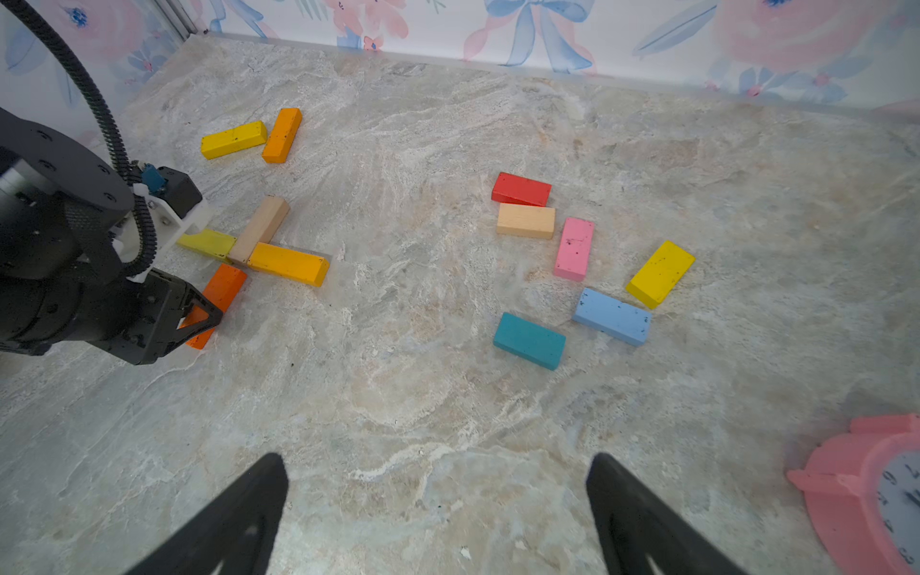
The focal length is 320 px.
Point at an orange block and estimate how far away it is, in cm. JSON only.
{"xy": [283, 134], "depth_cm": 44.7}
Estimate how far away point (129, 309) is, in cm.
25.5
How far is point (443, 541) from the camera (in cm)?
25.5
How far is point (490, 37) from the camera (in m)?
0.474
